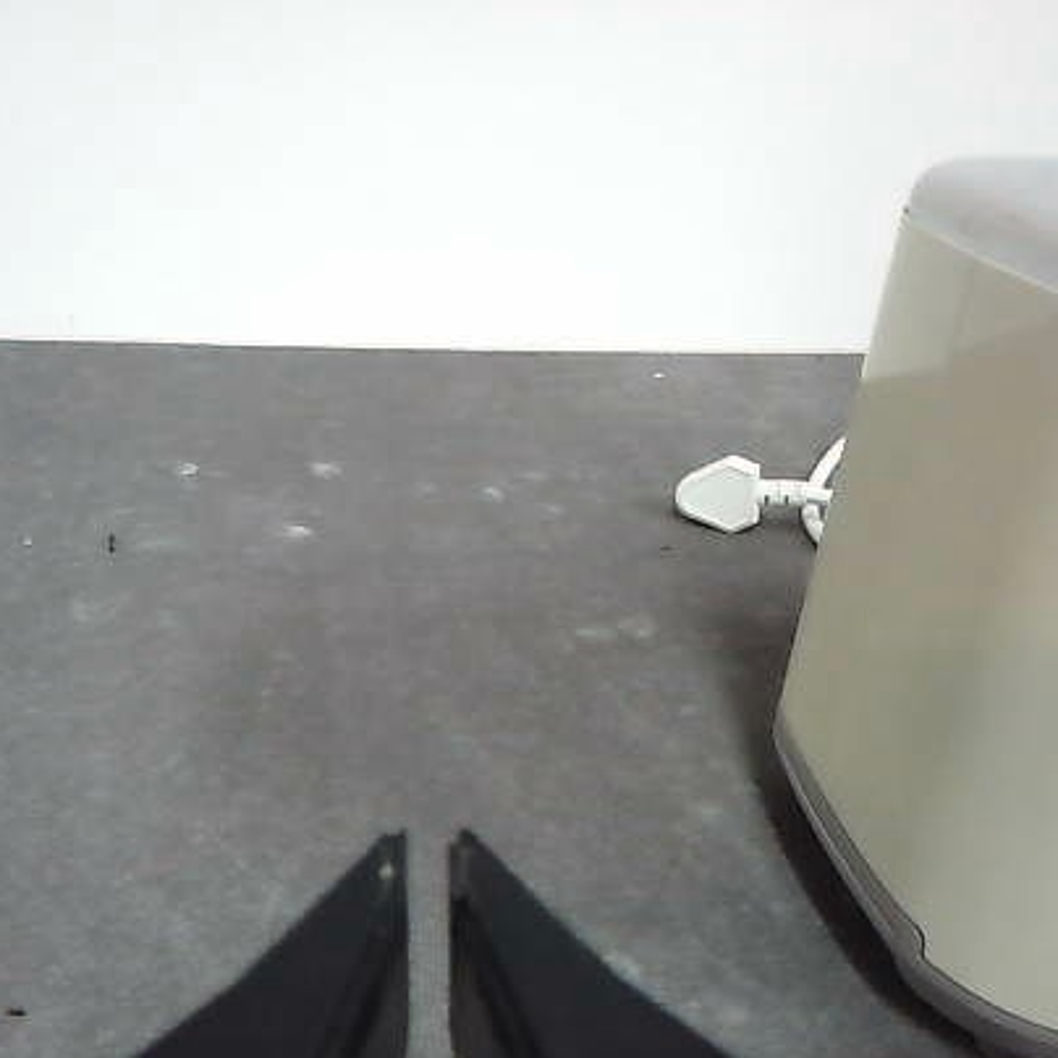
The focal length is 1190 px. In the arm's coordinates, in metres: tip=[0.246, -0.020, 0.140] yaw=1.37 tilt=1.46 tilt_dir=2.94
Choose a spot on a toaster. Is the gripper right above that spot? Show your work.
Toaster: at (1038, 603)
Spot straight below the gripper: below the picture
Gap right in the picture: about 0.120 m
Gap up in the picture: about 0.114 m
Picture right, in the arm's axes = (cos(yaw), sin(yaw)) = (cos(1.37), sin(1.37)) = (0.199, 0.980)
Picture up, in the arm's axes = (-sin(yaw), cos(yaw)) = (-0.980, 0.199)
Move = gap right * picture right + gap up * picture up = 0.120 * (0.199, 0.980) + 0.114 * (-0.980, 0.199) = (-0.088, 0.140) m
Target = tip + move = (0.246, -0.020) + (-0.088, 0.140) = (0.158, 0.120) m
Distance to move = sqrt((-0.088)^2 + 0.140^2) = 0.165 m
Lined up (within 0.02 m)? 0.165 >= 0.02, so no
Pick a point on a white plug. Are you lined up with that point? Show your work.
White plug: at (724, 488)
Spot straight below the gripper: below the picture
Gap right in the picture: about 0.137 m
Gap up in the picture: about 0.408 m
Picture right, in the arm's axes = (cos(yaw), sin(yaw)) = (cos(1.37), sin(1.37)) = (0.199, 0.980)
Picture up, in the arm's axes = (-sin(yaw), cos(yaw)) = (-0.980, 0.199)
Move = gap right * picture right + gap up * picture up = 0.137 * (0.199, 0.980) + 0.408 * (-0.980, 0.199) = (-0.373, 0.215) m
Target = tip + move = (0.246, -0.020) + (-0.373, 0.215) = (-0.127, 0.195) m
Distance to move = sqrt((-0.373)^2 + 0.215^2) = 0.431 m
Lined up (within 0.02 m)? 0.431 >= 0.02, so no
